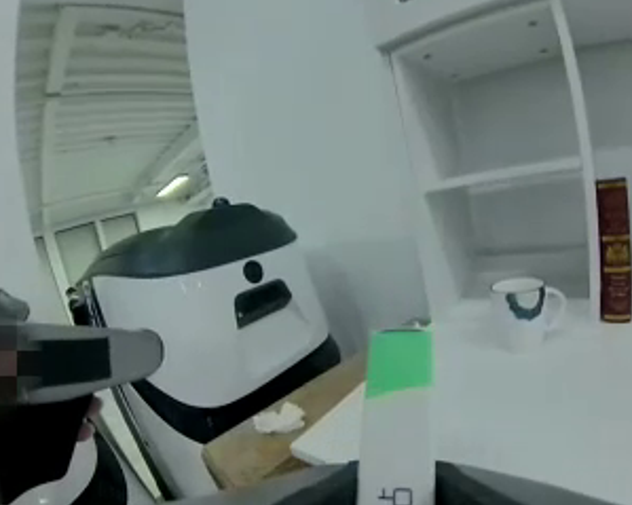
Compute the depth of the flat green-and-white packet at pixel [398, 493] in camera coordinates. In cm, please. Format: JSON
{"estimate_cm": 8.0}
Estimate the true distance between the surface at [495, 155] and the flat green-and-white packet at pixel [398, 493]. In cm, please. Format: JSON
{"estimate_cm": 73.7}
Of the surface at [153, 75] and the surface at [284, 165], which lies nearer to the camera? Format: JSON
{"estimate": "surface at [284, 165]"}
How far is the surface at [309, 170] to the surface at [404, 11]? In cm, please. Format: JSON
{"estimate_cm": 66.6}
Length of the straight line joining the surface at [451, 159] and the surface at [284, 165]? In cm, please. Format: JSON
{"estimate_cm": 69.2}
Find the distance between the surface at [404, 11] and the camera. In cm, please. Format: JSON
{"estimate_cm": 47.2}
